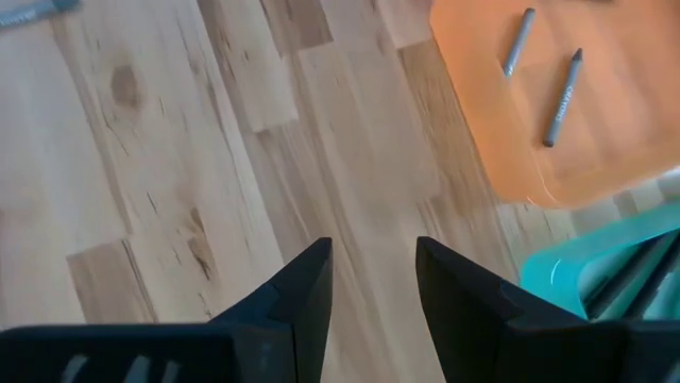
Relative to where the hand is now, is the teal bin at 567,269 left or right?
Right
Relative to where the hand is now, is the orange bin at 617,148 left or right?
Right
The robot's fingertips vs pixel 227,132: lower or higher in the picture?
Lower
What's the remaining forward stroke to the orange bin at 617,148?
18.5 centimetres
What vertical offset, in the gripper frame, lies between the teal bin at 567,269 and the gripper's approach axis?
Down by 6.2 centimetres
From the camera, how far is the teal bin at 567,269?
20.9 centimetres
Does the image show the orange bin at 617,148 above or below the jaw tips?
Above
